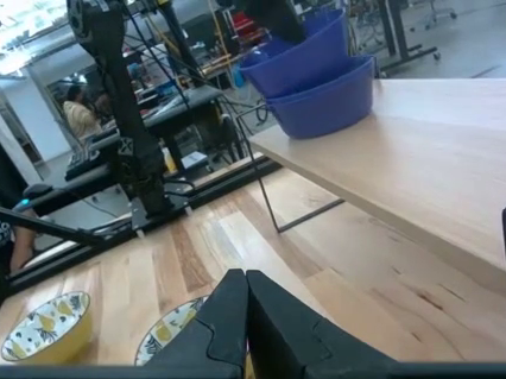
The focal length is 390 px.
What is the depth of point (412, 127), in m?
0.32
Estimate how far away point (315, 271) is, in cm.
45.0
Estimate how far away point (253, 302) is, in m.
0.09
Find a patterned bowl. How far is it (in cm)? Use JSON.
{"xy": [56, 322], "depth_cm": 53.0}
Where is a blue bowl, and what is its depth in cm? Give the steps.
Pixel: (285, 67)
Endpoints: (254, 86), (346, 32)
Apparent span = √((346 − 254)² + (86 − 32)²) = 107 px
True span ≈ 10.2 cm
Distance from the camera = focal length × true span / apparent span = 390 × 10.2 / 107 = 37.2 cm
